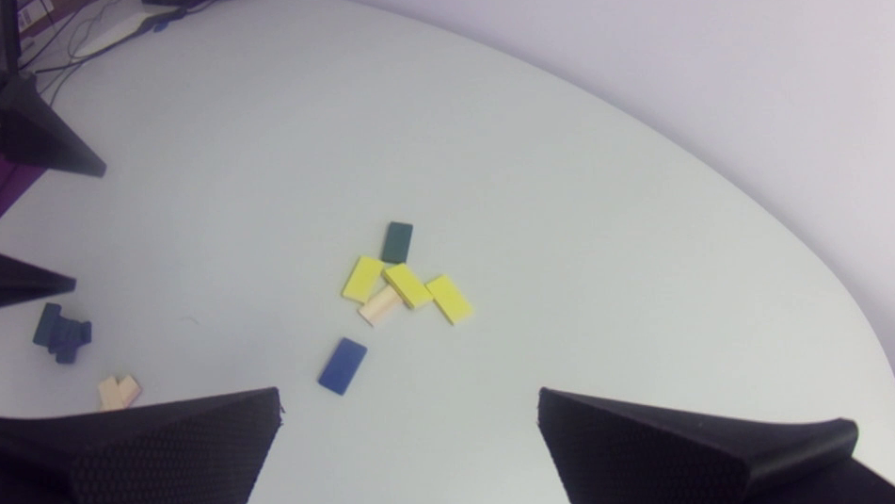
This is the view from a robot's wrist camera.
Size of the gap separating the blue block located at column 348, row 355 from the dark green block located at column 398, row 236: 0.08 m
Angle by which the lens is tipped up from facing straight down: 35 deg
